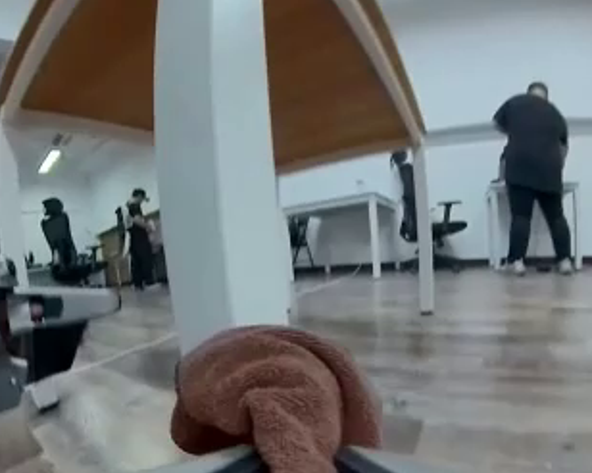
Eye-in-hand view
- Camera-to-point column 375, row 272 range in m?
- 2.44 metres.
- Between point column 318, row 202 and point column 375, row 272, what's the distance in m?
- 0.81 metres.
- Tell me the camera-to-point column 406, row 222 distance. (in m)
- 2.63 metres.
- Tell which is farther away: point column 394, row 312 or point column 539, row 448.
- Point column 394, row 312.
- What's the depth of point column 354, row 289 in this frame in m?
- 1.96 metres.
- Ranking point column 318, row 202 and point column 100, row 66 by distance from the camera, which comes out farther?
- Point column 318, row 202.
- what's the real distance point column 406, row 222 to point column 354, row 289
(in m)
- 1.05 metres.
